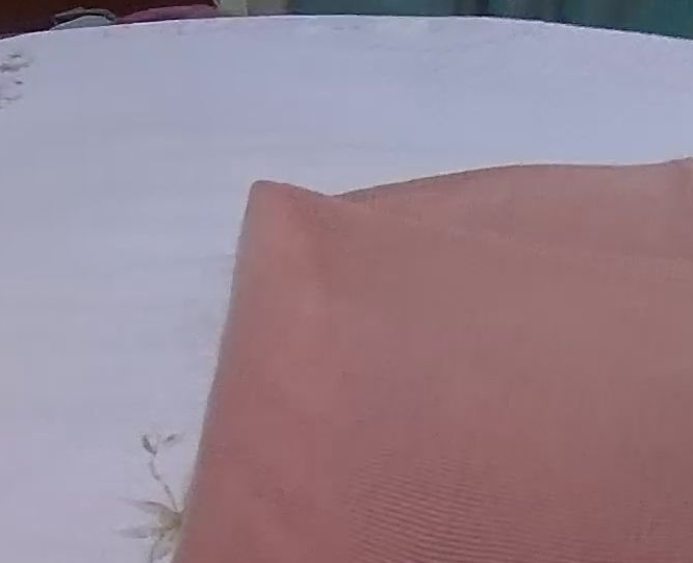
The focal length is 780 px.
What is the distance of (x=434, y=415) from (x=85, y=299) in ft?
0.443

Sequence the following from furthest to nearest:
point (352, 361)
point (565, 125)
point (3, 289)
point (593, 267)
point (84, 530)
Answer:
point (565, 125) → point (3, 289) → point (593, 267) → point (352, 361) → point (84, 530)

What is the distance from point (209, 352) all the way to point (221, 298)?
0.027 metres

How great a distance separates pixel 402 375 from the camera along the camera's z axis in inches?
8.13

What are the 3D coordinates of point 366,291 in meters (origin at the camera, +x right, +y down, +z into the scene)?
(0.006, 0.003, 0.238)

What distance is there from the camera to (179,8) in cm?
138.2

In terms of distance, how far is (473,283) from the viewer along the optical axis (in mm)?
239

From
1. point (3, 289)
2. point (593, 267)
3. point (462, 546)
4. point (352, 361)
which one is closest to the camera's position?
point (462, 546)

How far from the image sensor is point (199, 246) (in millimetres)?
282

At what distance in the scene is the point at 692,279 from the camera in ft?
0.780

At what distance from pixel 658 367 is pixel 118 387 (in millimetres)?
156

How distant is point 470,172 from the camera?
0.306 meters

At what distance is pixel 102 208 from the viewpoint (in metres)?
0.313

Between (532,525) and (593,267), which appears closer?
(532,525)

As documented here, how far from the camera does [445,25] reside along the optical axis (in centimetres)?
49.1

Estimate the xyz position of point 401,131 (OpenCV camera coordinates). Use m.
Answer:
(0.023, -0.069, 0.352)

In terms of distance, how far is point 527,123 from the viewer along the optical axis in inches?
14.08

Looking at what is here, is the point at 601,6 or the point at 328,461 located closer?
the point at 328,461

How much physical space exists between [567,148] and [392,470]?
20.6cm

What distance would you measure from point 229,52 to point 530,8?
933 mm

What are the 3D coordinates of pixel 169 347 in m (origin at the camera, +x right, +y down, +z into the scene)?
(-0.055, 0.019, 0.235)

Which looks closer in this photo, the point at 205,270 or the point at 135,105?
the point at 205,270

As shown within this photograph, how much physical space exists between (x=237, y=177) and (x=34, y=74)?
241 millimetres
